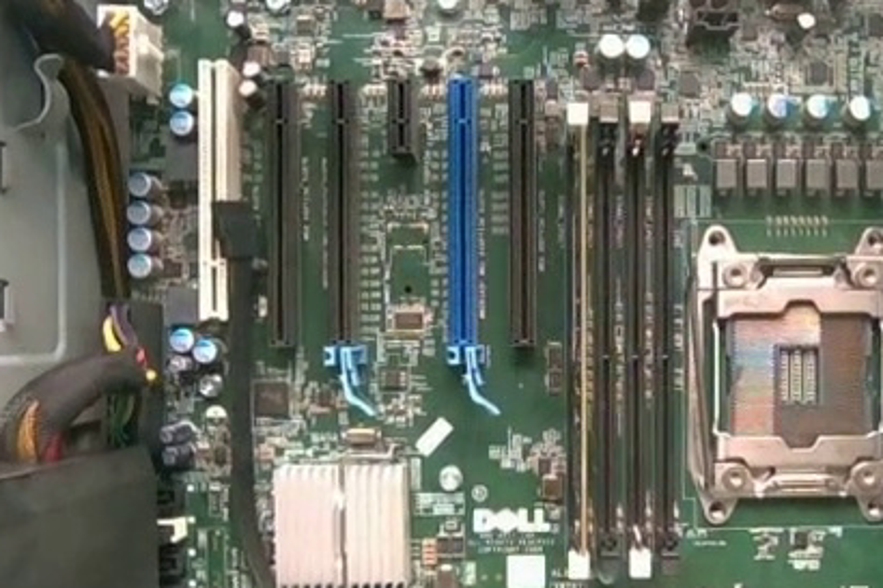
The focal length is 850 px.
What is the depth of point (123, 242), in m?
0.288
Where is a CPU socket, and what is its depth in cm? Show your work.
Location: (795, 334)
Endpoints: (795, 256), (798, 497)
Apparent size = sqrt((798 - 795)^2 + (497 - 256)^2) = 241 px
Physical size: about 8.4 cm
Distance from the camera = focal length * physical size / apparent size = 850 * 8.4 / 241 = 29.6 cm
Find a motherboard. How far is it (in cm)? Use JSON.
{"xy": [608, 339], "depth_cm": 29.5}
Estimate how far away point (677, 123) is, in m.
0.278
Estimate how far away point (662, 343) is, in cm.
29.5
